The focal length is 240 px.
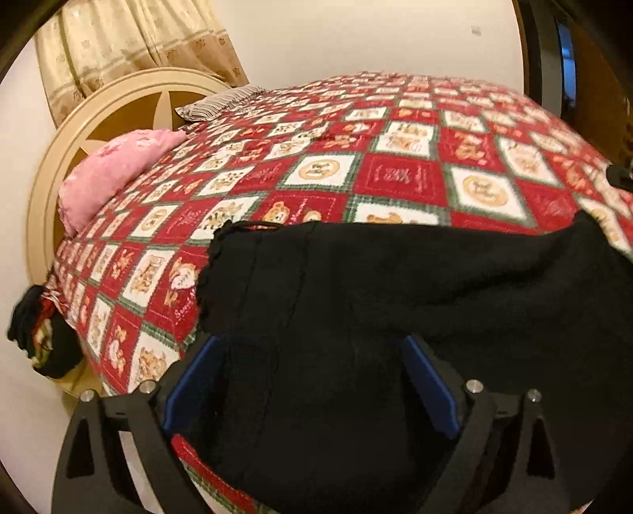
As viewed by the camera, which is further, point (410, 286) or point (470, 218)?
point (470, 218)

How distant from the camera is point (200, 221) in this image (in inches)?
10.21

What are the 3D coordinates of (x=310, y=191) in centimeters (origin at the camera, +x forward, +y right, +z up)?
(22.7, 0.1, 7.6)

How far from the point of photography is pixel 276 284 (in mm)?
124

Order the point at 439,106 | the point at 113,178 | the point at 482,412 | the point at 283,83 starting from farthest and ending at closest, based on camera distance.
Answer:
the point at 283,83, the point at 113,178, the point at 439,106, the point at 482,412

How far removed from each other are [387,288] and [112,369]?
0.900 ft

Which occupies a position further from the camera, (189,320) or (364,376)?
(189,320)

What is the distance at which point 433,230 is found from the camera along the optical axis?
0.132m

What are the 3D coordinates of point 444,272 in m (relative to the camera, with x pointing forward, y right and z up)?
(0.113, 0.070, -0.001)

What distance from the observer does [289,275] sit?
0.412 ft

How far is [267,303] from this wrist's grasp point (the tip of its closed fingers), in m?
0.030

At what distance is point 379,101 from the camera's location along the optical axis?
43.1cm

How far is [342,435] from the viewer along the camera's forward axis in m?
0.086

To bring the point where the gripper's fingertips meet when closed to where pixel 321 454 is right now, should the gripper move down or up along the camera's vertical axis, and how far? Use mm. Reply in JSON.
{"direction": "down", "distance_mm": 45}

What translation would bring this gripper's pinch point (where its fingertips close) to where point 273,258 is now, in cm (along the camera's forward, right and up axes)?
(0.2, -2.0, 4.1)

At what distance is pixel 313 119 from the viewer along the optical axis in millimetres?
433

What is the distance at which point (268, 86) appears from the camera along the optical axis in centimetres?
159.3

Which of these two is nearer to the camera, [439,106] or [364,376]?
[364,376]

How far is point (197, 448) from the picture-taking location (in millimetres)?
88

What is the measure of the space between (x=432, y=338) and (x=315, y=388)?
0.060 m

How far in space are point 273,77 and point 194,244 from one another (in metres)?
2.077

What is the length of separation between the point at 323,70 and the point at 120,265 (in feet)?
6.613

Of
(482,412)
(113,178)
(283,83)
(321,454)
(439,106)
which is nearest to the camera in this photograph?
(482,412)

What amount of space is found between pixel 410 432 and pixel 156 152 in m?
0.918

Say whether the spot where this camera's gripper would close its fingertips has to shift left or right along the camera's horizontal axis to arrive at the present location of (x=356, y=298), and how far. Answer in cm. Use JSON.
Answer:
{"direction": "right", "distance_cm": 2.3}

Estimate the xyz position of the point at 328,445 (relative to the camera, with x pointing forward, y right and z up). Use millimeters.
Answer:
(85, 8, -76)

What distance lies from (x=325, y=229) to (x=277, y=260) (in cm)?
3.4
